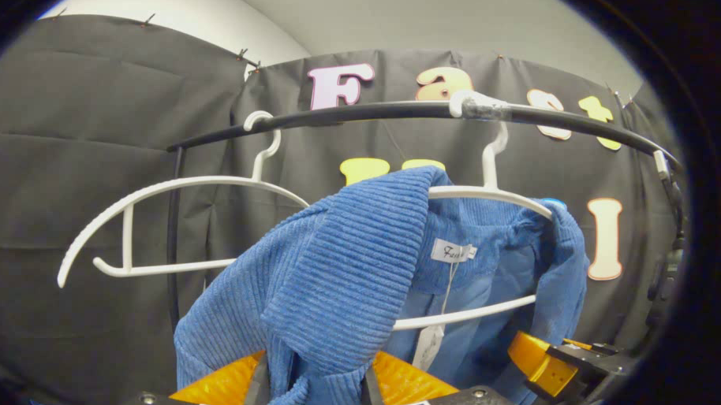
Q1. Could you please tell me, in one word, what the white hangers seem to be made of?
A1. Plastic

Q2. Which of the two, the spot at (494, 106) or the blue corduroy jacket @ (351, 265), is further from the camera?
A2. The spot at (494, 106)

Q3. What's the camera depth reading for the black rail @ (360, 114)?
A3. 233 mm

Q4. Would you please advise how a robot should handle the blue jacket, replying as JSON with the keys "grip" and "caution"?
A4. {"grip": "Hold the fabric gently but firmly with the gripper fingers", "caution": "Avoid pulling on the hanging tag or yanking the jacket off its hanger"}

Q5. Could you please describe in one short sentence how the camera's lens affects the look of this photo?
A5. The wide-angle lens makes straight lines look curved and leaves dark, rounded corners around the view.

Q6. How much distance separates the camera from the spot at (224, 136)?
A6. 296 mm

